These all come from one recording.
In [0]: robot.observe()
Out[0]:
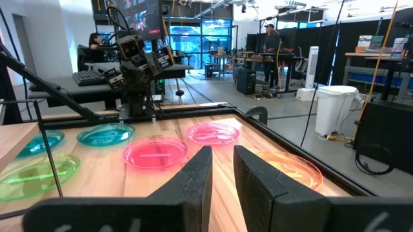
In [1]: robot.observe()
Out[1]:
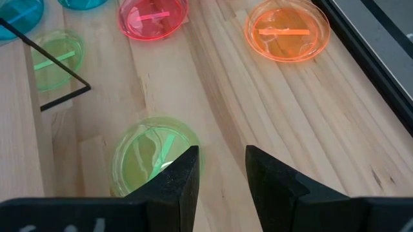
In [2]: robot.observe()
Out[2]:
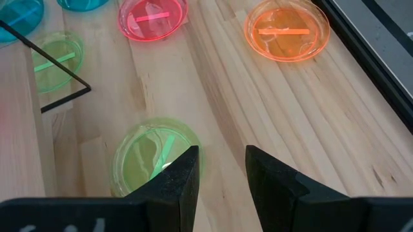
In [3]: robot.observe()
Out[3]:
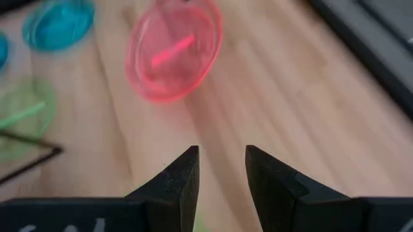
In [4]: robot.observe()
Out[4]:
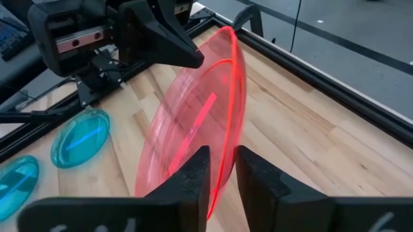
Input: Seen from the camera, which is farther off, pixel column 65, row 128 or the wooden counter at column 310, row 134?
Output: pixel column 65, row 128
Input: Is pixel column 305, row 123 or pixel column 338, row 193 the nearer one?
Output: pixel column 338, row 193
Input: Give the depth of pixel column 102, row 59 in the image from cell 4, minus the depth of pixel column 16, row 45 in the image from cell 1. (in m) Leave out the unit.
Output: 0.33
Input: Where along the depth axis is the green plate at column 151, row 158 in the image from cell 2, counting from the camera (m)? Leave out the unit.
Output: 0.36
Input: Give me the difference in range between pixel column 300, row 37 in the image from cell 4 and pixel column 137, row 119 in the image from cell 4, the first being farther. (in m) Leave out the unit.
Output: 1.29
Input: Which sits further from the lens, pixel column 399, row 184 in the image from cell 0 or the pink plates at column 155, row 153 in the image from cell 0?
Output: pixel column 399, row 184 in the image from cell 0
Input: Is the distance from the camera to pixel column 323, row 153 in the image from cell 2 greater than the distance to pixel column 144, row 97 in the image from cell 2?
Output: no
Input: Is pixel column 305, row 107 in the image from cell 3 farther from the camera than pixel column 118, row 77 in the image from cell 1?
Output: no
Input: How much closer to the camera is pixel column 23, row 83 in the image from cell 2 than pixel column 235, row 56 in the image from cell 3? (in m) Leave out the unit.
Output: 0.11
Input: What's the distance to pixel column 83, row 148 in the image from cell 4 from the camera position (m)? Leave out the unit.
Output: 0.47
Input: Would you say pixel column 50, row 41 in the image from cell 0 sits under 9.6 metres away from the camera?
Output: yes
